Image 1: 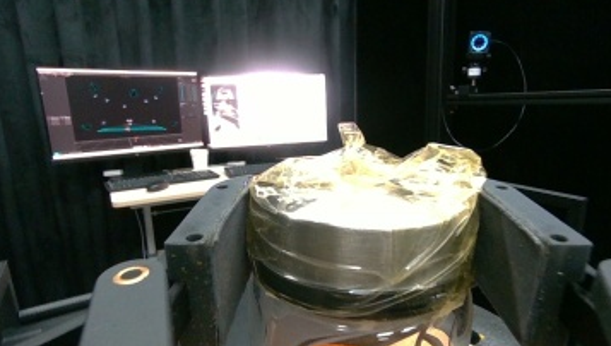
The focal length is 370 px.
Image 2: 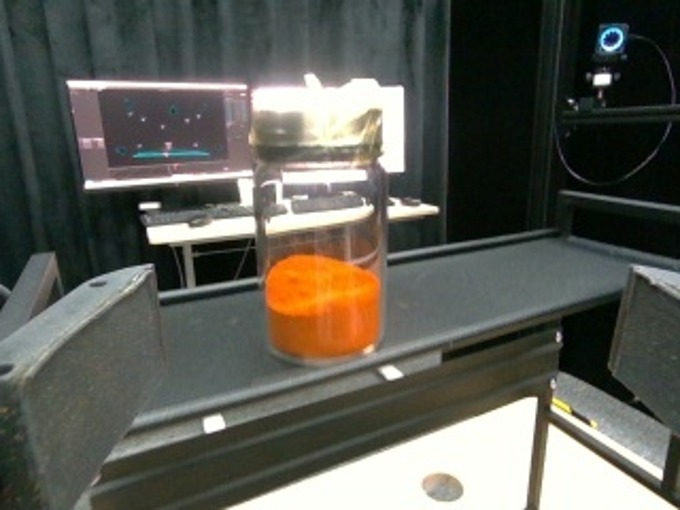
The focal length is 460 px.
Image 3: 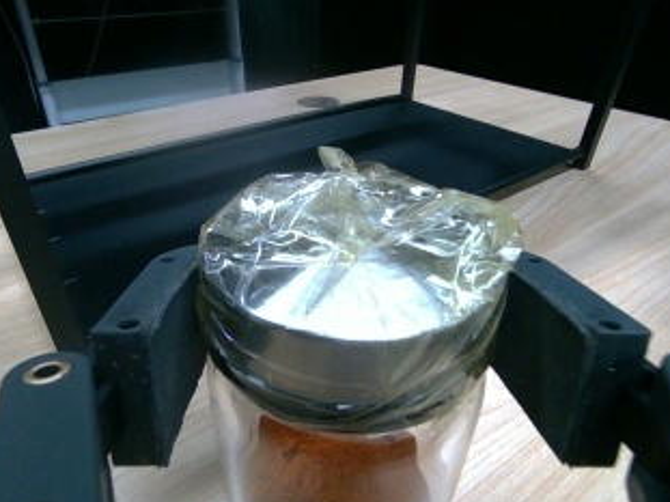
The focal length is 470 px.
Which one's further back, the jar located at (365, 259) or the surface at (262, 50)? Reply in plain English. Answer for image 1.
The surface at (262, 50) is the farther one.

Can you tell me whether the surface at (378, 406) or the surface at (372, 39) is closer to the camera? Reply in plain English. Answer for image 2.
The surface at (378, 406), by the look of it.

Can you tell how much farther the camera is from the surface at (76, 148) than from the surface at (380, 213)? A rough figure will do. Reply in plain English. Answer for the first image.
Roughly 1.5 m farther from the camera.

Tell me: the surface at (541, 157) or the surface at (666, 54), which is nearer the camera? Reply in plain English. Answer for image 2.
The surface at (666, 54), it seems.

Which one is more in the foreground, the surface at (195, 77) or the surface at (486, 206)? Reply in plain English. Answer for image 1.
The surface at (486, 206) is closest.

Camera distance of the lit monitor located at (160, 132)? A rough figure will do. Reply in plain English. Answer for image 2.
I'd say 1.8 m.

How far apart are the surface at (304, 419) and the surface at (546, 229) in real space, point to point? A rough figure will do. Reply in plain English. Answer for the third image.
roughly 0.3 m

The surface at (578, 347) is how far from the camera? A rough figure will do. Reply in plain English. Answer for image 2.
Approximately 1.4 m.

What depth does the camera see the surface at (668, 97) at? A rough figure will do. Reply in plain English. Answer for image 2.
It's 1.2 m away.

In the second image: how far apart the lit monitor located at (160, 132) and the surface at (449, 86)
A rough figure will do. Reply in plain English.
I'd say 1.1 m.

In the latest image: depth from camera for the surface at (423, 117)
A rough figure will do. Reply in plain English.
0.5 m.

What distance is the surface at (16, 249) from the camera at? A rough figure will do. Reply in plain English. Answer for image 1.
The depth is 1.7 m.

